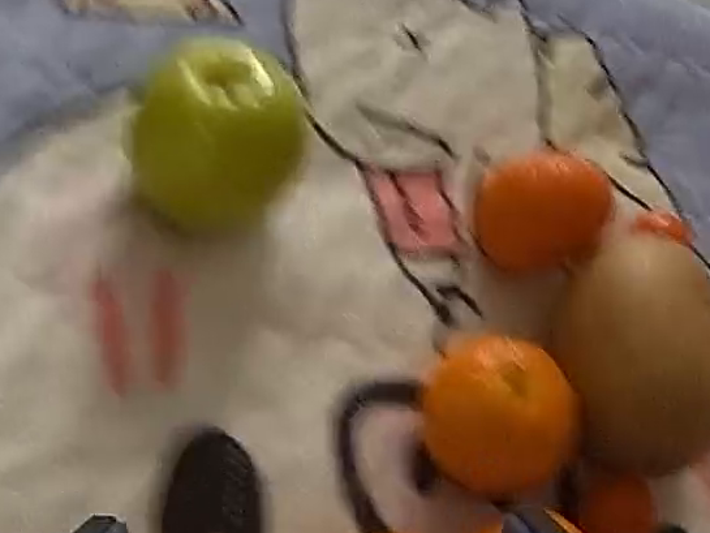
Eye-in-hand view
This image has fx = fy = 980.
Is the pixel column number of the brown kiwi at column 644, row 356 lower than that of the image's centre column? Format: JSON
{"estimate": "no"}

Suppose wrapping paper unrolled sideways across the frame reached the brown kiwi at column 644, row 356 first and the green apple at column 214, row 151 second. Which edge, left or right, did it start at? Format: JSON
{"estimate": "right"}

